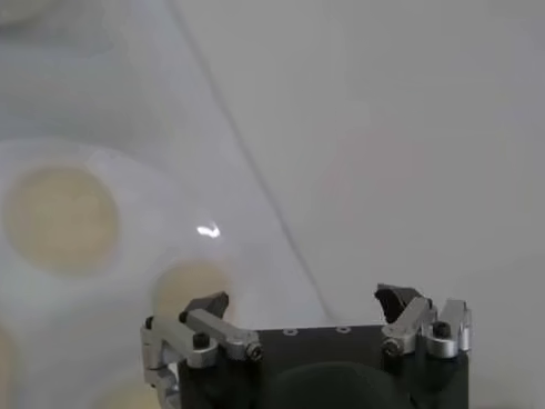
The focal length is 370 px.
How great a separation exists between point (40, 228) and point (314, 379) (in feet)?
0.835

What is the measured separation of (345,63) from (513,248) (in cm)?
29.2

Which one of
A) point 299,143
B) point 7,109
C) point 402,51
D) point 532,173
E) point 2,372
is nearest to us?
point 2,372

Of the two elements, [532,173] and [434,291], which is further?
[434,291]

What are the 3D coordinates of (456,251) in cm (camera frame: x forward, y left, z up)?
(43.6, -22.3, -5.7)

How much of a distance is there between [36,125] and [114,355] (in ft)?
0.691

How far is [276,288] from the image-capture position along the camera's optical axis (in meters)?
0.484

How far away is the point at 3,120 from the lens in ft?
1.025

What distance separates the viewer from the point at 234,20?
53.3 centimetres

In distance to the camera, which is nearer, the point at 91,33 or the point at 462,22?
the point at 462,22

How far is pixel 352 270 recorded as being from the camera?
521mm

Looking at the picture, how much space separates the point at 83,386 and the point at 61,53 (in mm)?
319

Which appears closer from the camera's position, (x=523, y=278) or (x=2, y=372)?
(x=2, y=372)

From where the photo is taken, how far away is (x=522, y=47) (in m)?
0.356

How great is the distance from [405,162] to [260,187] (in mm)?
212

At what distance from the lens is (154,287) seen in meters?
0.345

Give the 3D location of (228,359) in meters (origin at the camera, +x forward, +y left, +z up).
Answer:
(0.146, 0.018, -0.062)

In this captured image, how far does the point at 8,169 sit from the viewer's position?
0.278 meters

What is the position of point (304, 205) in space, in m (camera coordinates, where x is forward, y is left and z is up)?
(0.540, -0.048, -0.001)

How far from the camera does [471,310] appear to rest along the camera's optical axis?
17.40 inches

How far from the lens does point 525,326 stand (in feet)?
1.350

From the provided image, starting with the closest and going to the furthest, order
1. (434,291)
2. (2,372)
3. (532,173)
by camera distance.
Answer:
1. (2,372)
2. (532,173)
3. (434,291)

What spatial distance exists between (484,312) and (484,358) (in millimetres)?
63
